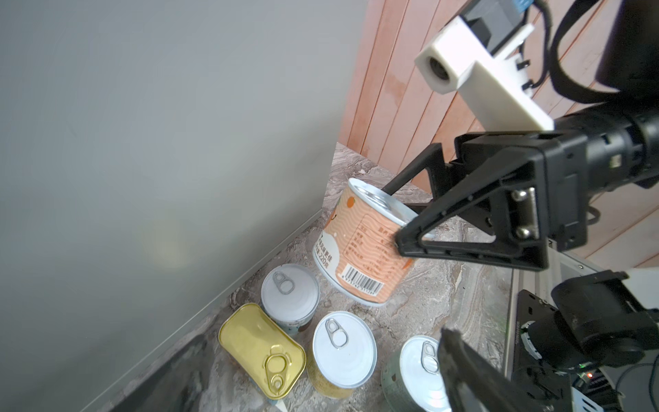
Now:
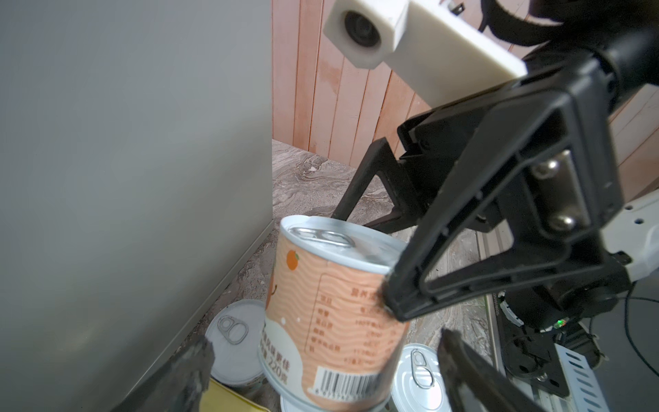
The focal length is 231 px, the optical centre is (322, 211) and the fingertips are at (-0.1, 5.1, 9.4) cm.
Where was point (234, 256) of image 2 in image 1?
[287, 228]
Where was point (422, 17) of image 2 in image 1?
[482, 72]
